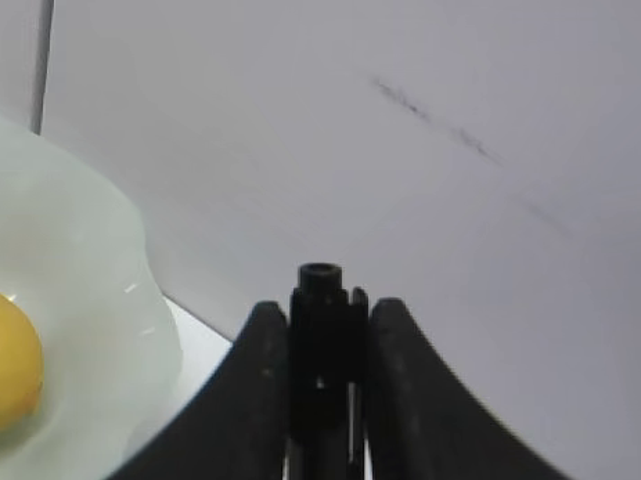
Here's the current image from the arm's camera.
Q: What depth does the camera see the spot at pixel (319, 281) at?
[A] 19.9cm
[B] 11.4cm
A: [B] 11.4cm
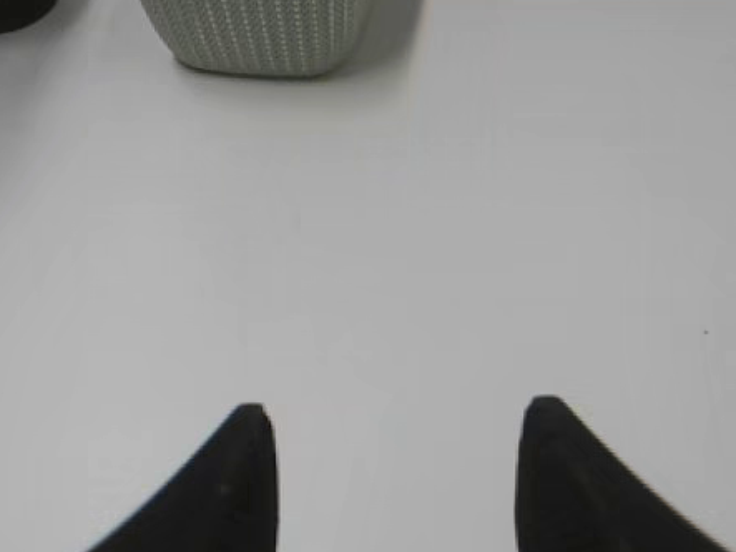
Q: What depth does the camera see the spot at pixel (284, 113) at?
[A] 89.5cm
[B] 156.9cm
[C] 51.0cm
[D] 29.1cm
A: [C] 51.0cm
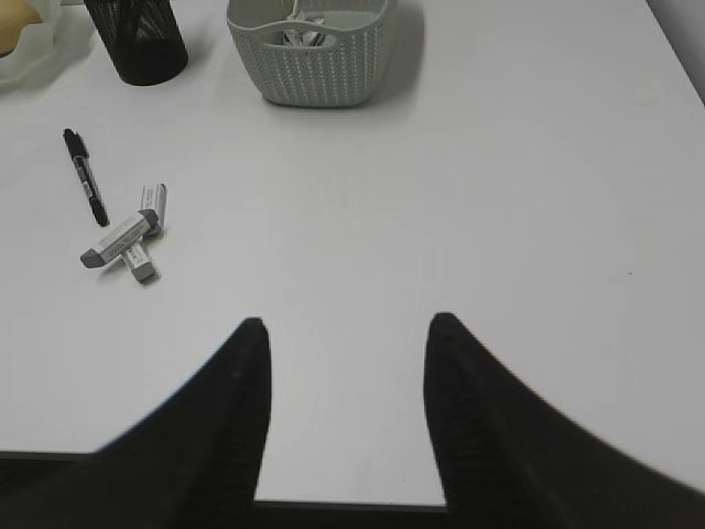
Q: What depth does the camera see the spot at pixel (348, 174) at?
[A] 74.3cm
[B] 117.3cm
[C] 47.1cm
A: [C] 47.1cm
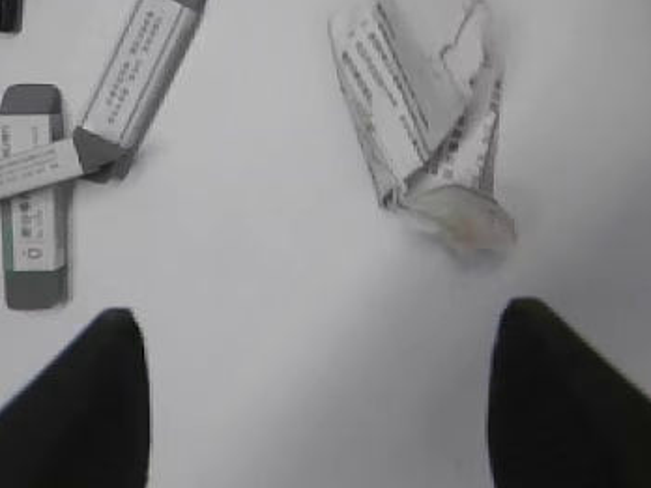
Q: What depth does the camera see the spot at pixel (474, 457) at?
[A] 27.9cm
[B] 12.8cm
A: [A] 27.9cm
